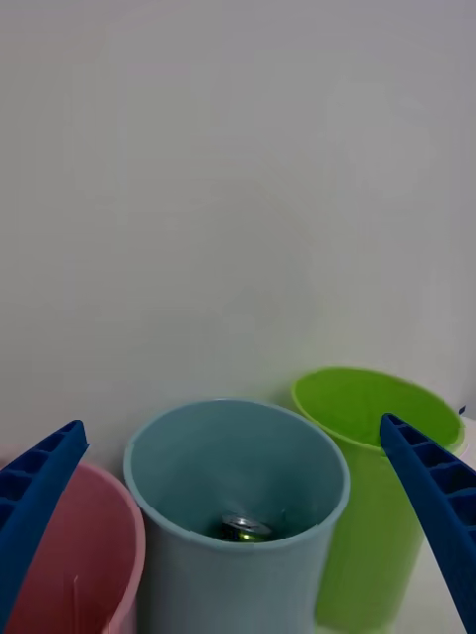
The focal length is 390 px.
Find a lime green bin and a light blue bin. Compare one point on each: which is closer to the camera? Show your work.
Lime green bin: pixel (381, 475), depth ≈ 32.3 cm
Light blue bin: pixel (238, 515), depth ≈ 37.9 cm
Comparison: 32.3 < 37.9
Closer: lime green bin
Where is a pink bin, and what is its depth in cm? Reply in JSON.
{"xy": [70, 555], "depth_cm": 27.7}
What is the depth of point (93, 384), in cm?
30.6
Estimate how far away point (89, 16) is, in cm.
23.6
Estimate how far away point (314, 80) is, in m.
0.344
